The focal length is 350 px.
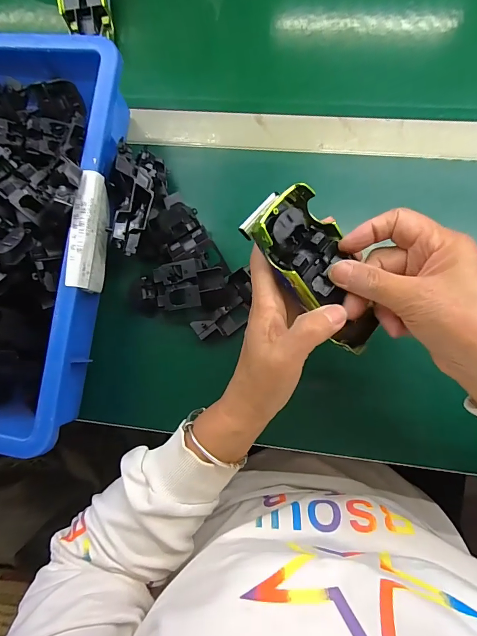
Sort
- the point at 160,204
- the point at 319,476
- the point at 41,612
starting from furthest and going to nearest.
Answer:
the point at 319,476 → the point at 160,204 → the point at 41,612

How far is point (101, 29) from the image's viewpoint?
400 millimetres

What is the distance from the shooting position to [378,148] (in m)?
0.357

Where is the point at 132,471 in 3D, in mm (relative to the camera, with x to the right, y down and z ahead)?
(-86, 124, 283)

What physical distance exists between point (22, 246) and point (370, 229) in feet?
0.898

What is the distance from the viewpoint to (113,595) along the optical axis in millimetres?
249

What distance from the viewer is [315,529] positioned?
29.1 centimetres

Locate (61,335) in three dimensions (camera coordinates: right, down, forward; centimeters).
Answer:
(-14.5, 1.4, 28.6)

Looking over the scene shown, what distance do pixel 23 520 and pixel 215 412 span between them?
0.776m

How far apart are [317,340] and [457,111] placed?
32.1 centimetres

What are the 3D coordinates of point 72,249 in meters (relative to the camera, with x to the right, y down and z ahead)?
(-0.139, -0.057, 0.291)

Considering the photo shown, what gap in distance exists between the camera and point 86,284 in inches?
11.88

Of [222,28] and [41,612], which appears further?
[222,28]

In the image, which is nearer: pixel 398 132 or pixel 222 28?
pixel 398 132

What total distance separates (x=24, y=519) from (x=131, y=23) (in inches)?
36.90

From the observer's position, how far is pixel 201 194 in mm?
514

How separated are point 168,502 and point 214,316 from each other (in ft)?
0.541

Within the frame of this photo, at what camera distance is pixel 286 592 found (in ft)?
0.686

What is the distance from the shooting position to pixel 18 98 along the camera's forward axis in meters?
0.359

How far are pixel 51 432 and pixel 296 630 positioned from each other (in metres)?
0.218

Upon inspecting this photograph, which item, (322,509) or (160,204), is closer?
(322,509)

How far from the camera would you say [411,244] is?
235mm

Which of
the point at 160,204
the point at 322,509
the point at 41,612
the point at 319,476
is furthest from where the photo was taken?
the point at 319,476
